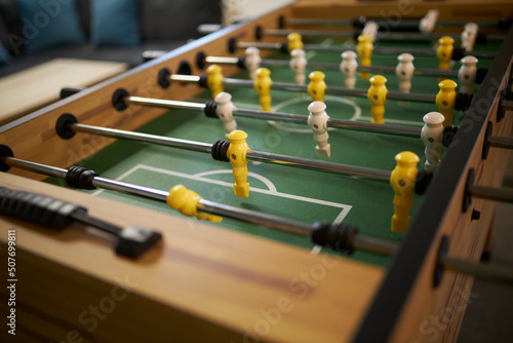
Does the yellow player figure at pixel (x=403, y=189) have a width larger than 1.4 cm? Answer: yes
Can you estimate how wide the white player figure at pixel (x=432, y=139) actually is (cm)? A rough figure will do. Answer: 3 cm
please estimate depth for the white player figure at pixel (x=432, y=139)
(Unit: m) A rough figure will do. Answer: 1.12 m
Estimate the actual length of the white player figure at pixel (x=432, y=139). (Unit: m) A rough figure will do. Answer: 0.09 m
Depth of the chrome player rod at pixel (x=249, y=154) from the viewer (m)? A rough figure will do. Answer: 1.12 m
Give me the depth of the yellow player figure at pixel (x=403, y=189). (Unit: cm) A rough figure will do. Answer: 100 cm
